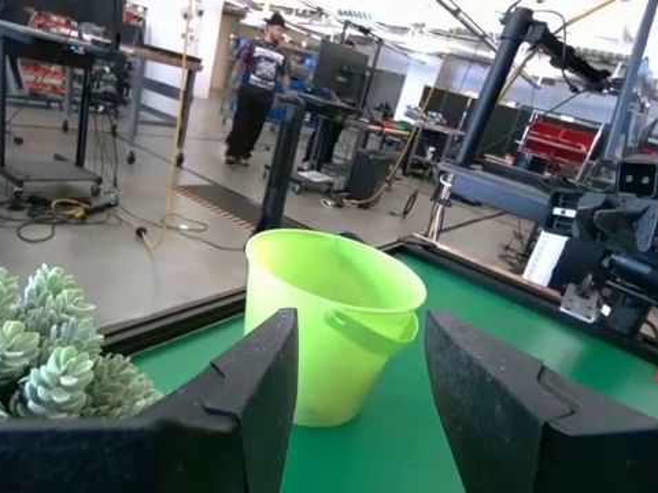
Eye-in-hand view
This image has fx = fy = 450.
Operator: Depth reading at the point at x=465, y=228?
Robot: 476.3cm
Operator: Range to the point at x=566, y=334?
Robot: 67.2cm
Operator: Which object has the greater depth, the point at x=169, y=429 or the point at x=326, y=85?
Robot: The point at x=326, y=85
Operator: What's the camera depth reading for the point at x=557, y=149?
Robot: 489.0cm
